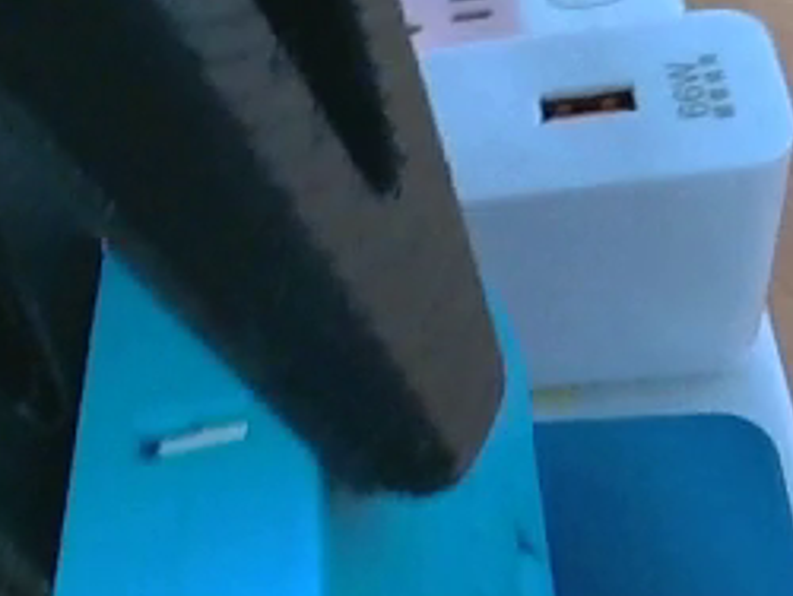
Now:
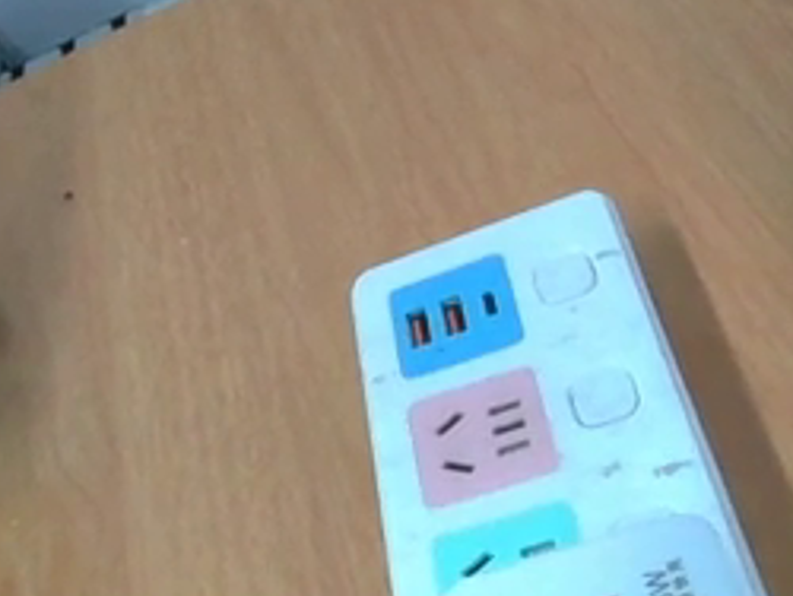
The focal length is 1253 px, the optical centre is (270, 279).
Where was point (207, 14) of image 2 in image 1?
out of view
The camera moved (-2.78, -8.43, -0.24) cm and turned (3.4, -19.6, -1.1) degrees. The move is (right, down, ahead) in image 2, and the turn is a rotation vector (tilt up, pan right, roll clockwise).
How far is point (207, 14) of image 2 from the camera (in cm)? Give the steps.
In image 1: out of view, so can't triangulate
Depth: about 56.9 cm
